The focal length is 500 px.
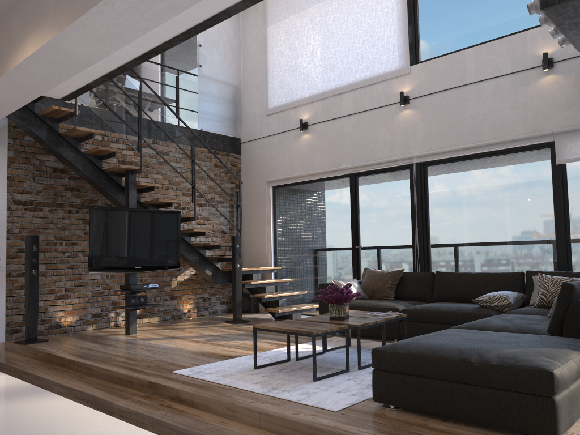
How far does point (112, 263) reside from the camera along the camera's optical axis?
19.0 feet

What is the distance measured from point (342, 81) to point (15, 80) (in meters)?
4.59

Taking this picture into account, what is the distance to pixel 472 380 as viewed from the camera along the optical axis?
2.54 m

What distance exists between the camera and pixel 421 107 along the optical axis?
249 inches

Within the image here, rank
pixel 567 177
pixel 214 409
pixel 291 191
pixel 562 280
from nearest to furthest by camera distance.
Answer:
pixel 214 409 → pixel 562 280 → pixel 567 177 → pixel 291 191

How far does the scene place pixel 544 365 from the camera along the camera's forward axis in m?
2.37

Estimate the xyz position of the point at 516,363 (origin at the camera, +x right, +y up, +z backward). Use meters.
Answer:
(1.10, -0.67, -2.43)

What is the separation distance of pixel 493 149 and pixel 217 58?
4767 mm

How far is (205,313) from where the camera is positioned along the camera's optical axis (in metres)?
7.89

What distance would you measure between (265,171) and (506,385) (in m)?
6.19

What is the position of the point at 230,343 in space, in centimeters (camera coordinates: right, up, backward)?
(-62, -124, -527)

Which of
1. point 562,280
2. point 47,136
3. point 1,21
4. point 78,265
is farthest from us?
point 78,265

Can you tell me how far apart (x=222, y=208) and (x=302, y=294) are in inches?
72.6

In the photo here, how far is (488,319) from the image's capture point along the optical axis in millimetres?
3858

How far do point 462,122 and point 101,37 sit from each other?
434 cm

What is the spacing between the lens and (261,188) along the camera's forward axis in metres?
8.25

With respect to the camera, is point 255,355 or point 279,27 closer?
point 255,355

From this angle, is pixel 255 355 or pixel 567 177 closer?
pixel 255 355

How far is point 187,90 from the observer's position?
26.2 feet

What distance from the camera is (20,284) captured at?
5.93 m

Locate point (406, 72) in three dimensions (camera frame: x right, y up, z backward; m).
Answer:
(1.50, 1.97, -6.48)

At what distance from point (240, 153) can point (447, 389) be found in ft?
21.6

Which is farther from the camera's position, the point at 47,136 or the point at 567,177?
the point at 47,136
